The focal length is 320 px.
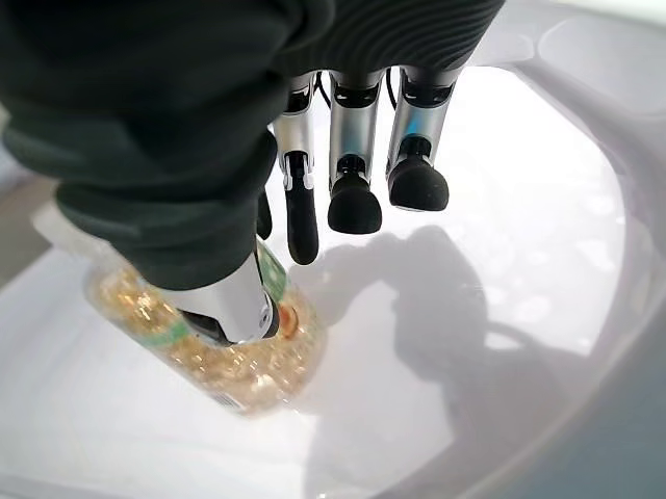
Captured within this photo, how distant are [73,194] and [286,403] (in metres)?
0.107

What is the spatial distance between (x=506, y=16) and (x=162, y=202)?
33.1 centimetres

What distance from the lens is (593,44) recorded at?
0.173 metres

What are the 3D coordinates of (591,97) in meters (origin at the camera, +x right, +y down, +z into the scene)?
(0.139, -0.082, 0.168)

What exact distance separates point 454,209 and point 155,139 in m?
0.145

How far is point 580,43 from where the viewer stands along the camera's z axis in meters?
0.186

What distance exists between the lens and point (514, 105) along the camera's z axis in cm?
19.8

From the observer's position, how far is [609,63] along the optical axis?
0.527 feet

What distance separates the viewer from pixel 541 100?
18.9 centimetres

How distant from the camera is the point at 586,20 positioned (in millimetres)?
178

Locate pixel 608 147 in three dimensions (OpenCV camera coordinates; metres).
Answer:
(0.121, -0.045, 0.137)

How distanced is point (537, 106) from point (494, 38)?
13.1 centimetres

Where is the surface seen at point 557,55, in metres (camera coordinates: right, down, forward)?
(0.151, -0.130, 0.210)

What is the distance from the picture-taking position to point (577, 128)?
0.156 meters

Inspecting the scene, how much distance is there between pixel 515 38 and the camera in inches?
9.91

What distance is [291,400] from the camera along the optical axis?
0.120m
